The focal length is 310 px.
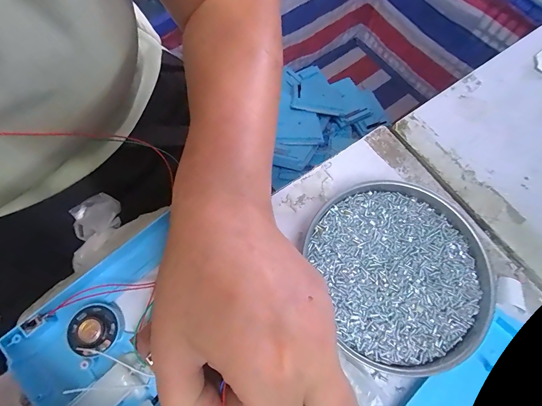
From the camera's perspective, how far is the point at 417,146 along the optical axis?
28.0 centimetres

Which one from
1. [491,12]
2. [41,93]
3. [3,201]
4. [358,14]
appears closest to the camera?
[41,93]

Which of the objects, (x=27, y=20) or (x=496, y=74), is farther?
(x=496, y=74)

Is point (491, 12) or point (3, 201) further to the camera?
point (491, 12)

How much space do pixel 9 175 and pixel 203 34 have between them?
160 millimetres

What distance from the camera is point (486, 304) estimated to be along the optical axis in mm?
223

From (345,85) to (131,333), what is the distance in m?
1.050

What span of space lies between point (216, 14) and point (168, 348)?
0.215 m

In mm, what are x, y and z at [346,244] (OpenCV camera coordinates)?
(60, 33, 245)

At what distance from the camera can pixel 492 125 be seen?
0.290m

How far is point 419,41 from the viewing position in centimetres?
97.2

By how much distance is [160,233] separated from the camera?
21.0cm

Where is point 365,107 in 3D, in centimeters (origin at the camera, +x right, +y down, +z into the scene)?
(30.9, -31.4, 100.7)

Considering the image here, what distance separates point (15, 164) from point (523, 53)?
467 mm

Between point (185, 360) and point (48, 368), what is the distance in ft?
0.355

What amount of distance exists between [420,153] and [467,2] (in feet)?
2.677

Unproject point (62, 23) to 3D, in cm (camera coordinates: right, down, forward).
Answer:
(-11.2, -9.6, 16.5)

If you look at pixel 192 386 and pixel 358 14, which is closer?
pixel 192 386

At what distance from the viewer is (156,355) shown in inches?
5.51

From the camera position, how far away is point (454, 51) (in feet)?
2.955

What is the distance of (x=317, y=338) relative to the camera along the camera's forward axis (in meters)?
0.134

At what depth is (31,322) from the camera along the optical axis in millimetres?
177

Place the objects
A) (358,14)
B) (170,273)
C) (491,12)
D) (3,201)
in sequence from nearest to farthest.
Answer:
(170,273)
(3,201)
(491,12)
(358,14)
